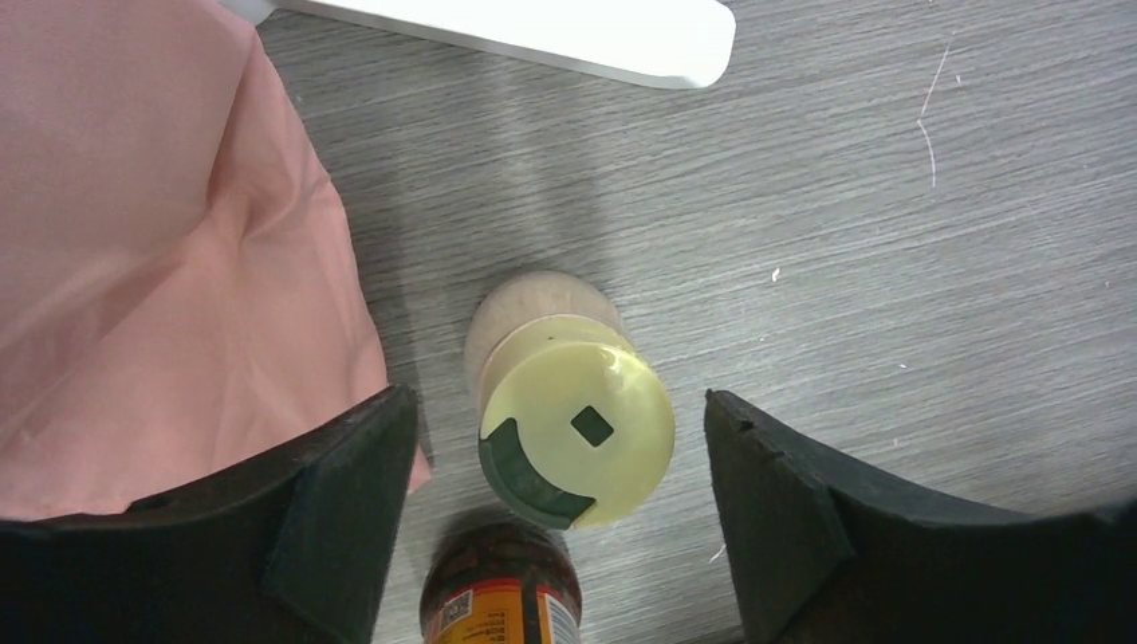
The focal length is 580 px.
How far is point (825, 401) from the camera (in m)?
0.259
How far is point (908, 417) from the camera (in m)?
0.266
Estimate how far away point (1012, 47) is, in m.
0.242
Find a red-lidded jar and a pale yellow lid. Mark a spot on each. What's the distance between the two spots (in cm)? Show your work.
Red-lidded jar: pixel (503, 586), depth ~ 20.6 cm
Pale yellow lid: pixel (578, 416), depth ~ 13.5 cm
Offset across the image ~ 7.6 cm
Depth offset = 20.6 - 13.5 = 7.1 cm
Distance = sqrt(offset across the image**2 + depth offset**2) = sqrt(7.6**2 + 7.1**2) = 10.4 cm
